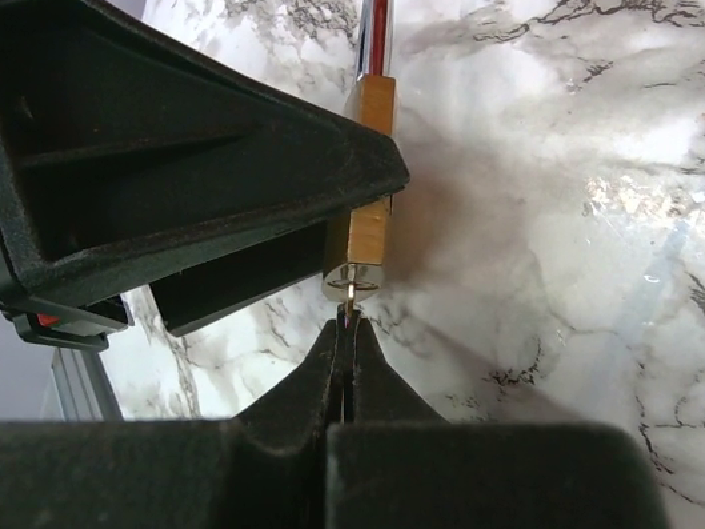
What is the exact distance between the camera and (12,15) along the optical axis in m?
0.108

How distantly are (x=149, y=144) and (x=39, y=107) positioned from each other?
0.025m

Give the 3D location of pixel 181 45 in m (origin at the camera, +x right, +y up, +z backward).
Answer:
(-0.038, 0.049, -0.117)

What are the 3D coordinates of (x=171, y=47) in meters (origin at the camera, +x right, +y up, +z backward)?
(-0.040, 0.048, -0.115)

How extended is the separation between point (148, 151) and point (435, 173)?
97 mm

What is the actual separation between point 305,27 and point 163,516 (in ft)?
0.850

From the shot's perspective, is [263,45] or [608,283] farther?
[263,45]

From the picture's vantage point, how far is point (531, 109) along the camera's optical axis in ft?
0.488

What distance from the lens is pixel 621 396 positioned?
12.0cm

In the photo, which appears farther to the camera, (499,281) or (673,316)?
(499,281)

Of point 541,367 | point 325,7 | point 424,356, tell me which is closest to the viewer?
point 541,367

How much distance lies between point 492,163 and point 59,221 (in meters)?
0.116

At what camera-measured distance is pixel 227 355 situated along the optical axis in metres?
0.277

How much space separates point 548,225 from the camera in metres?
0.140

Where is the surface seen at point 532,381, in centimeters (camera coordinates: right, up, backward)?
(4.8, -3.2, -13.9)

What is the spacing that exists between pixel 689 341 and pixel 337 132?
0.299ft

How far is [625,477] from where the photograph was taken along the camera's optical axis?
0.031 meters

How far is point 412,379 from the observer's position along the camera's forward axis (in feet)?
0.567

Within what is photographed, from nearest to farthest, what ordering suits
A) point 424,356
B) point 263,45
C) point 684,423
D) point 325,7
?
1. point 684,423
2. point 424,356
3. point 325,7
4. point 263,45

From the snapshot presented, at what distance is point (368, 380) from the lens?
98mm

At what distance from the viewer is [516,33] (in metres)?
0.156

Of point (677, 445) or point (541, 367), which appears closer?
point (677, 445)

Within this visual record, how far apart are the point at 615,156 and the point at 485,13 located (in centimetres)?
7.0
